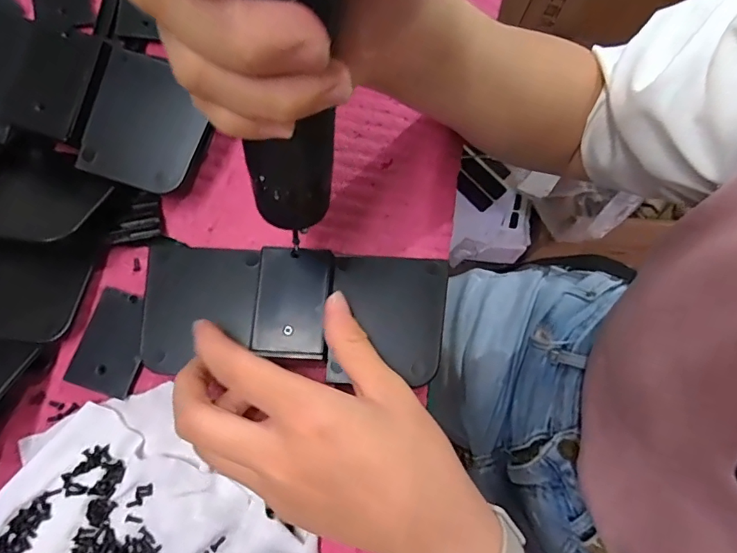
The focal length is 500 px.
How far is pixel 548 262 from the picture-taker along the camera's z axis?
53.5cm

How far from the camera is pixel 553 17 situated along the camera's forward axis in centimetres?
90.3

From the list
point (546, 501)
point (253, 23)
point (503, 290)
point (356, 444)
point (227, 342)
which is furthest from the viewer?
point (503, 290)

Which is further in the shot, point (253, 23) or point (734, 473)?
point (734, 473)

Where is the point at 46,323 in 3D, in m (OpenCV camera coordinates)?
(-0.176, 0.025, 0.274)

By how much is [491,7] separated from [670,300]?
0.782 feet

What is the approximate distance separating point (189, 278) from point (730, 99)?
0.287 meters

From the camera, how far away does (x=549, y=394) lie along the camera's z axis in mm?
416

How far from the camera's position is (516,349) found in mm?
478

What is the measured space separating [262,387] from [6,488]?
0.166 m

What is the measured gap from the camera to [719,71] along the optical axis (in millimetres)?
237

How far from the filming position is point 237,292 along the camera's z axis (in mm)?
283

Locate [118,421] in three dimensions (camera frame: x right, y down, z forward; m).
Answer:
(-0.135, 0.079, 0.271)

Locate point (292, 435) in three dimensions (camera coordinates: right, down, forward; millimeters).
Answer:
(-31, 65, 203)

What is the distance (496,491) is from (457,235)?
2.081 feet

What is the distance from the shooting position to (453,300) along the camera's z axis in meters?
0.534

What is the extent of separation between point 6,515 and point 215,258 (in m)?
0.169

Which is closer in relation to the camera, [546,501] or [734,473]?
[734,473]

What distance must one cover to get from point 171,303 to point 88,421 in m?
0.078

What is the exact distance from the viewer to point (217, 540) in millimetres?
258

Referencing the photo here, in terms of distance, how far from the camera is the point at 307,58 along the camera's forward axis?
0.129 meters

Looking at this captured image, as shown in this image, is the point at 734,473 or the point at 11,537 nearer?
the point at 734,473

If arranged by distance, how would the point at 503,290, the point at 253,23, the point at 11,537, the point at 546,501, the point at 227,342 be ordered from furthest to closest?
the point at 503,290
the point at 546,501
the point at 11,537
the point at 227,342
the point at 253,23
